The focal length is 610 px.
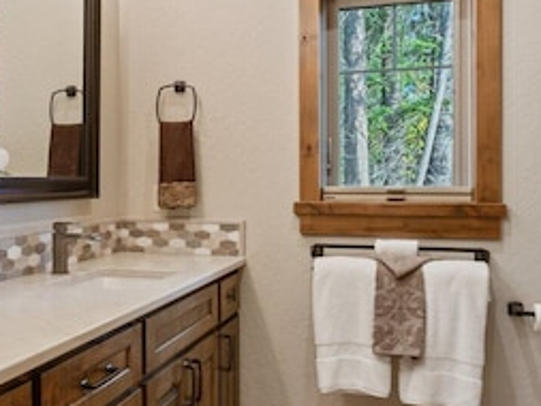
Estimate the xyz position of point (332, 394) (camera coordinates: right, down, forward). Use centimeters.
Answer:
(23, 76, 251)

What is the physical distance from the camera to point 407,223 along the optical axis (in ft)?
7.99

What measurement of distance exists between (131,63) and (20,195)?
0.98 meters

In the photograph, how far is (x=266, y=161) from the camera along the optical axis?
253 centimetres

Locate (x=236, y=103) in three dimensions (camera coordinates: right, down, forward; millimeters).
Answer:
(-157, -416, 2555)

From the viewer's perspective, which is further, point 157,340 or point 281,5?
point 281,5

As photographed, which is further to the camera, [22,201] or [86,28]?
[86,28]

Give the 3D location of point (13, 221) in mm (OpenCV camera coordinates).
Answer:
(-837, 59, 1889)

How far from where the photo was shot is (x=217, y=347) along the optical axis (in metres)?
2.25

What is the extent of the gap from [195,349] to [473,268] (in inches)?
40.6

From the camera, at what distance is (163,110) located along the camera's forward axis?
2617 mm

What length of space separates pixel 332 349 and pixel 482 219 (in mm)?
726

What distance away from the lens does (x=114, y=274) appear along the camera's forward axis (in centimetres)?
214

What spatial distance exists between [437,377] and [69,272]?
1358 mm

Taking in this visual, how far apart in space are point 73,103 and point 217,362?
3.61ft

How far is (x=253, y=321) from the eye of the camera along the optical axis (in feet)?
8.41

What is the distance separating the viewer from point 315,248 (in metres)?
2.47

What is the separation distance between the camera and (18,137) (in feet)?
6.25

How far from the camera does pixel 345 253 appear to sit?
248 centimetres

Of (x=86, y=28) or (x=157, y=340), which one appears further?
(x=86, y=28)

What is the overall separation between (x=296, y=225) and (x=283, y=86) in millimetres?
565
